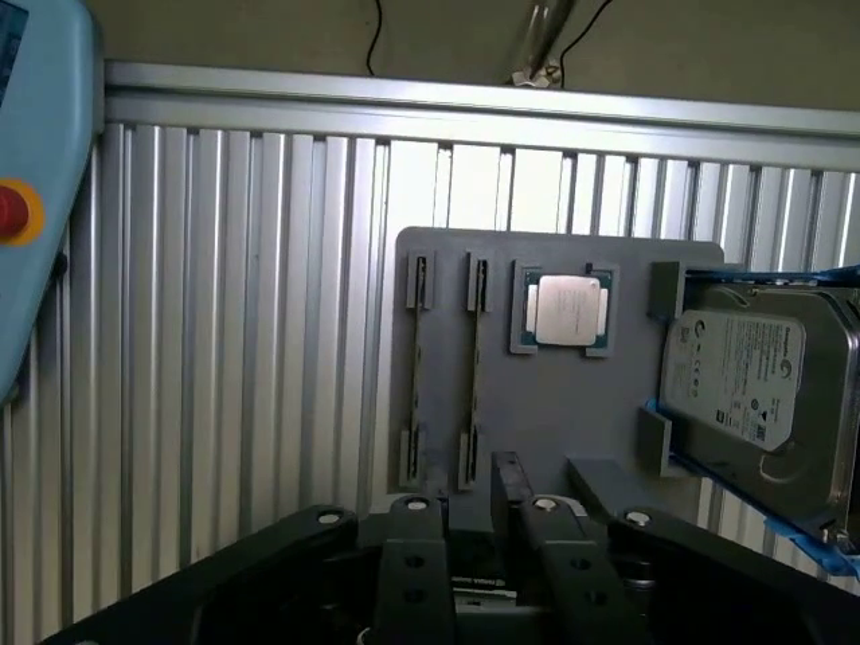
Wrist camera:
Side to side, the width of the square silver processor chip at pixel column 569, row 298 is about 3.8 cm.
